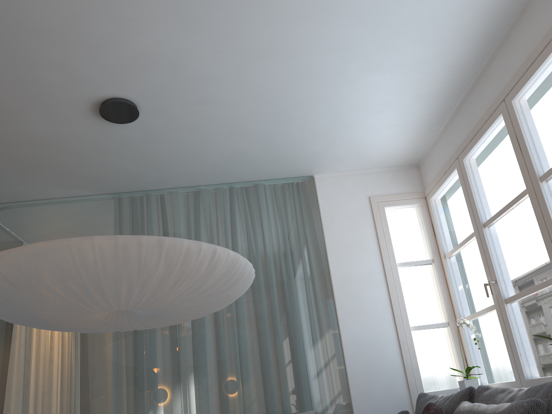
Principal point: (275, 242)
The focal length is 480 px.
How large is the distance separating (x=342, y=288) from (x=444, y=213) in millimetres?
34507

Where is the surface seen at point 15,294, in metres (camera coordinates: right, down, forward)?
(-1.14, 0.23, 2.08)

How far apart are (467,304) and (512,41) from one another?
35.1 meters

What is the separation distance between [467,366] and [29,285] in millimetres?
3133

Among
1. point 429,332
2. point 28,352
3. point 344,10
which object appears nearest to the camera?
point 344,10

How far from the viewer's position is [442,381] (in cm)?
2901

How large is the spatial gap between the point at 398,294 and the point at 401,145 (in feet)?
3.97

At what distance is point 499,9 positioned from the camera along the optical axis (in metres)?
2.60

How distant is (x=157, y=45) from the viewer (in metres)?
2.54

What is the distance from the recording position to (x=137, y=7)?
2297mm

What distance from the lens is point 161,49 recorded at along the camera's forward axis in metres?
2.57

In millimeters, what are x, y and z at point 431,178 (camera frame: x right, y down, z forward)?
(1311, -541, 4019)

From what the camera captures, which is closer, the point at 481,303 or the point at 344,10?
the point at 344,10

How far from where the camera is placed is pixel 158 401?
350 centimetres

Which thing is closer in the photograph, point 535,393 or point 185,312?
point 535,393

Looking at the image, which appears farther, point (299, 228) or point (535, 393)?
point (299, 228)

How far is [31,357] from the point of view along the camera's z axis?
3569 millimetres

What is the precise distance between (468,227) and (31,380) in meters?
27.2

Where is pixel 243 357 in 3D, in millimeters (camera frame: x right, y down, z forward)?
(-249, 872, 3639)

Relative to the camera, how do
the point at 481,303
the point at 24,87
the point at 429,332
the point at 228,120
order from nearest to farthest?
the point at 24,87 → the point at 228,120 → the point at 481,303 → the point at 429,332

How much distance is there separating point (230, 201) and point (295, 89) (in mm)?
1319

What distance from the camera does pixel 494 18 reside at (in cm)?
266

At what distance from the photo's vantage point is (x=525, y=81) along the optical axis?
2648 millimetres
